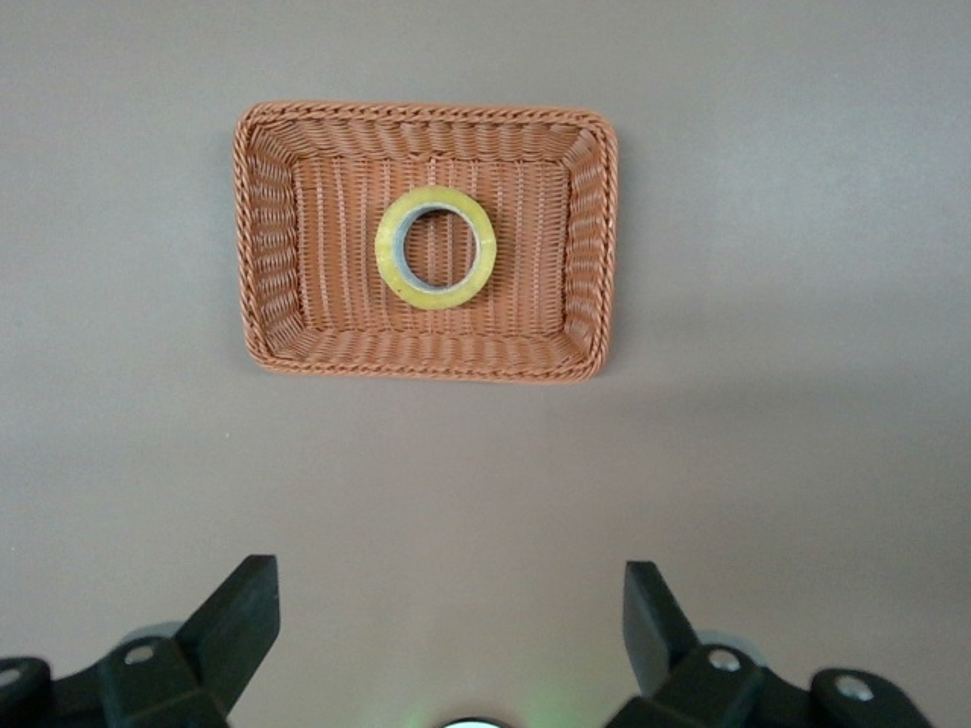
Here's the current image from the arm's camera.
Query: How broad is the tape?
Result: 112mm
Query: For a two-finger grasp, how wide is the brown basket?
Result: 244mm
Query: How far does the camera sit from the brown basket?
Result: 581mm
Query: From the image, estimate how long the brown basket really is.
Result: 344mm
